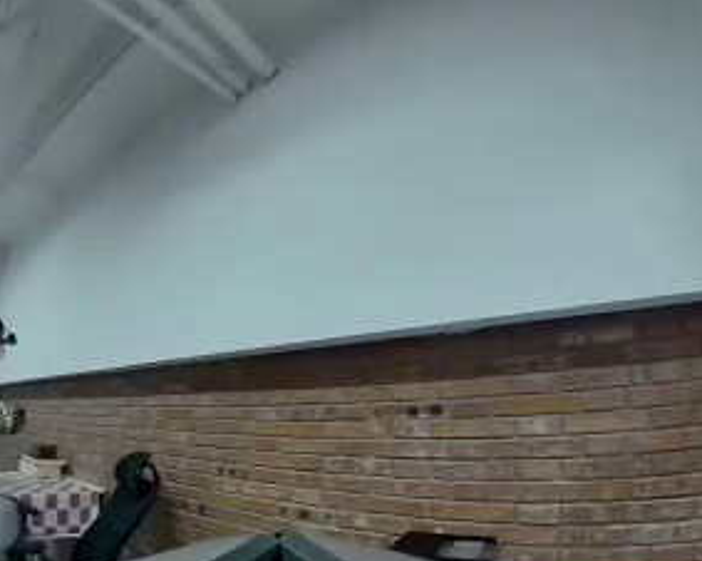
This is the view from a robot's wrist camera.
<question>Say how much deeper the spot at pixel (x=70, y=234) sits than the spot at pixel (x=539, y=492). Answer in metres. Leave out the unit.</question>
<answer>1.51</answer>
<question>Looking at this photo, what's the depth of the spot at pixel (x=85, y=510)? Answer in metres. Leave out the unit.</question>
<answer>1.39</answer>
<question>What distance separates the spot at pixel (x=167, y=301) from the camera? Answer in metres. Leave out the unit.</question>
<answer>1.57</answer>
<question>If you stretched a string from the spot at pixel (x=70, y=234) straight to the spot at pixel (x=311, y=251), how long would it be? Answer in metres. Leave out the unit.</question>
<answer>2.26</answer>
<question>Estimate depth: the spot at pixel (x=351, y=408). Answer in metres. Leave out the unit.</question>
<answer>1.18</answer>
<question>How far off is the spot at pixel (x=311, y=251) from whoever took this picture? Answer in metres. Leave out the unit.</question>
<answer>1.30</answer>
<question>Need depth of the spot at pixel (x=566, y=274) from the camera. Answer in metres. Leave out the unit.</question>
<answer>0.93</answer>
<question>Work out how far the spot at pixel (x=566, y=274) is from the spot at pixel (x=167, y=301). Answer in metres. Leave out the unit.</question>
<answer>1.53</answer>
